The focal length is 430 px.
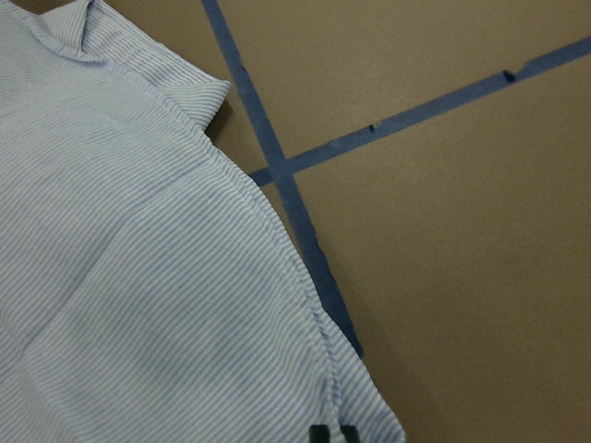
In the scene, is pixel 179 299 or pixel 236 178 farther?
pixel 236 178

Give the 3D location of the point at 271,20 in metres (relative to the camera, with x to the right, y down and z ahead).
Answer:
(-0.016, -0.126, 0.269)

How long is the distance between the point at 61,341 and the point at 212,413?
74mm

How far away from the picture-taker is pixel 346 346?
165mm

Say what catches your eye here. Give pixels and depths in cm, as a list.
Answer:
- shirt (139,277): 18.1 cm

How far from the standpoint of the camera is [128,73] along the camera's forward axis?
0.833 feet

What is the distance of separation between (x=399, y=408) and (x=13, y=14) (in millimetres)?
365

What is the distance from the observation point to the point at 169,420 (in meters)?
0.164

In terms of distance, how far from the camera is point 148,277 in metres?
0.181

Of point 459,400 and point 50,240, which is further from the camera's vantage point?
point 50,240

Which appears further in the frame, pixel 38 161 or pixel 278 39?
pixel 278 39

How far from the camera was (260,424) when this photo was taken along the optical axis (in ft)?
0.513

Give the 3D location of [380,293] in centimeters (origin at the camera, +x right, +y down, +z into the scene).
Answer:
(3.5, 3.1, 17.9)

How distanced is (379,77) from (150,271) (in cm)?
15.5

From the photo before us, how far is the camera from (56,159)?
8.16 inches

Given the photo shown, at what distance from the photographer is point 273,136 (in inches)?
8.97

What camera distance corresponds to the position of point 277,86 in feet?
0.797

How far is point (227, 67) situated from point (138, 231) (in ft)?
0.404
